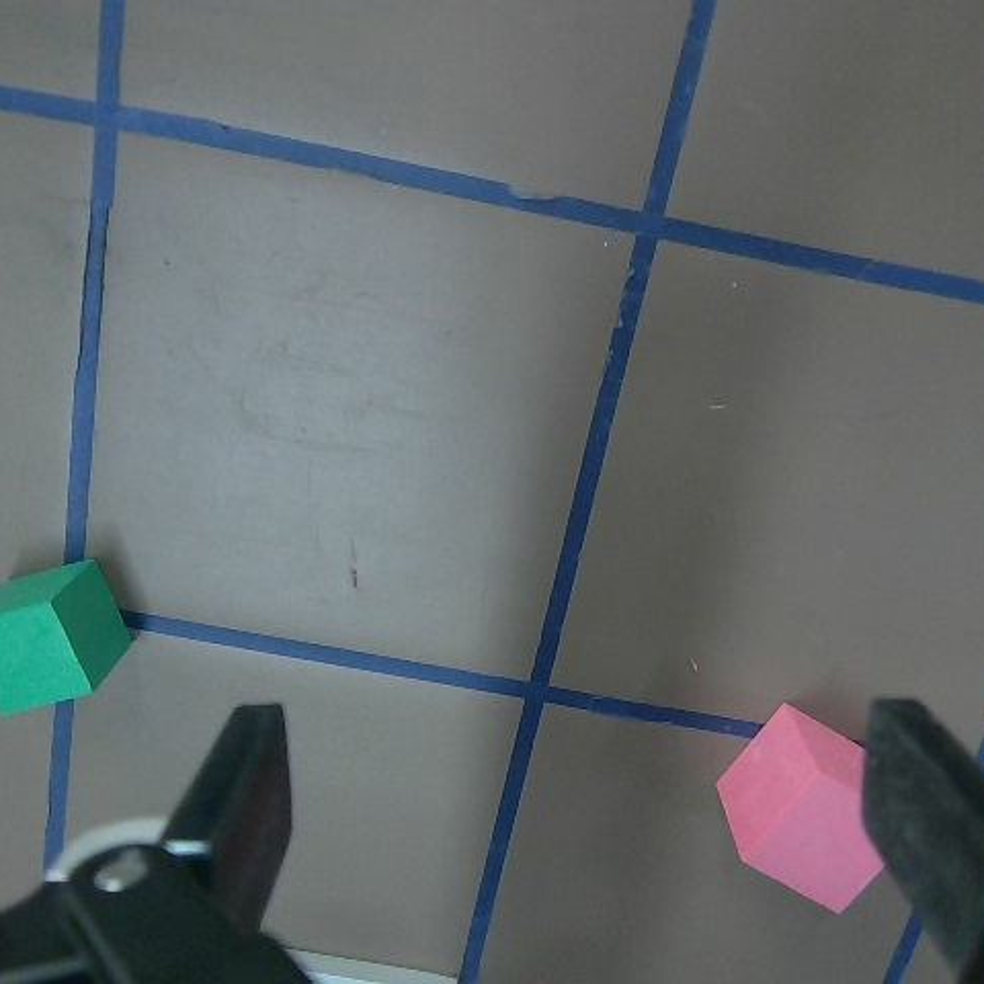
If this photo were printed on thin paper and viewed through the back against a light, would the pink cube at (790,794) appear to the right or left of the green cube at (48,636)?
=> left
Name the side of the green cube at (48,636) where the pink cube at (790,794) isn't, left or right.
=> left
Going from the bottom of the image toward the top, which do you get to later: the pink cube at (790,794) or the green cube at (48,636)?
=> the green cube
